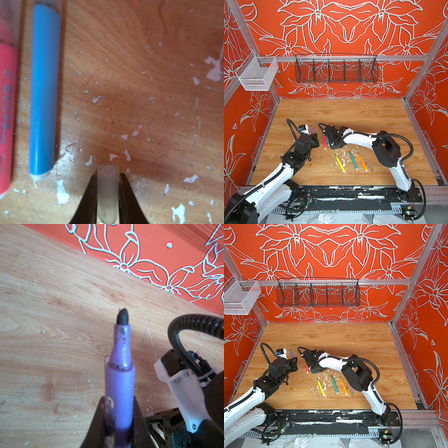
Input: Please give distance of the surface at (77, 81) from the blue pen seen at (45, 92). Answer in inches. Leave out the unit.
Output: 0.9
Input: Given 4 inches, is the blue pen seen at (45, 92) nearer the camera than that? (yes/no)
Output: yes
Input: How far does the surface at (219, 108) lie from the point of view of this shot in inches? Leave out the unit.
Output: 3.7
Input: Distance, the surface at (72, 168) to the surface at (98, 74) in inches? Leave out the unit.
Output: 2.7
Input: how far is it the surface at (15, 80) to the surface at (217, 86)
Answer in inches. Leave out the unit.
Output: 5.5
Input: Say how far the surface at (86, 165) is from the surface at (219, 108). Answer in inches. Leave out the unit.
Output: 4.2
